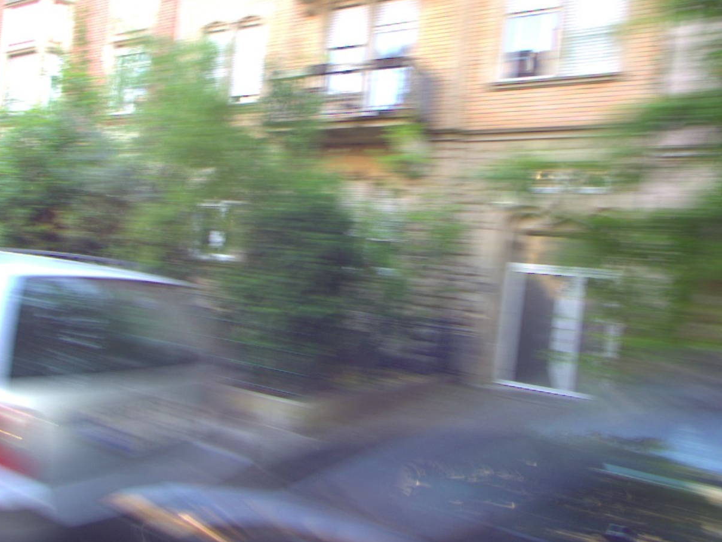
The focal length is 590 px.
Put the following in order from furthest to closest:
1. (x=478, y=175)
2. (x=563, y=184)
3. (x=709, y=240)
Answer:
1. (x=709, y=240)
2. (x=563, y=184)
3. (x=478, y=175)

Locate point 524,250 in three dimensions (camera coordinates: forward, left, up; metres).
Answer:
(11.41, -3.05, 0.37)

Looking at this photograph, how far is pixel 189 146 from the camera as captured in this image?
226 inches

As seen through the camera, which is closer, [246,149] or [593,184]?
[593,184]

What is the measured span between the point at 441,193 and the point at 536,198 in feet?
24.7

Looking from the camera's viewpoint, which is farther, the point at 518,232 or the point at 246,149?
the point at 518,232

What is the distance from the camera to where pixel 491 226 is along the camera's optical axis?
11.2 metres

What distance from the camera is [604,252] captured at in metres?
4.29

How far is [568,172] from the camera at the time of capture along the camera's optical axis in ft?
13.1

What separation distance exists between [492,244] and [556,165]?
7.18 meters

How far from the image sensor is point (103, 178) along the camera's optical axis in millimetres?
6928

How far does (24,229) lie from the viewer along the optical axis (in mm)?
7810

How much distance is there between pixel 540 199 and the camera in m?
4.16

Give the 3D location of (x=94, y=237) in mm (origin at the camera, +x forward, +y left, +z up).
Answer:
(8015, 3748, 456)

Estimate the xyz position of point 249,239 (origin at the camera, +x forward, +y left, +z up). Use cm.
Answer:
(609, 117, 32)

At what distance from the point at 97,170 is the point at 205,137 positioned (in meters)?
2.36

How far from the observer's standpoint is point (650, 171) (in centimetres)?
414

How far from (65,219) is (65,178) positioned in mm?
509

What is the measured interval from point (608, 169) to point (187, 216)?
4.81 metres

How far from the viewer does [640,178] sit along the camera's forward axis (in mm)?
4208

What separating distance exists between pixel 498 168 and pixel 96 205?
17.8ft

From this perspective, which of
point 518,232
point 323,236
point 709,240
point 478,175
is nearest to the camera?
point 478,175

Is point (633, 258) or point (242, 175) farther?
point (242, 175)
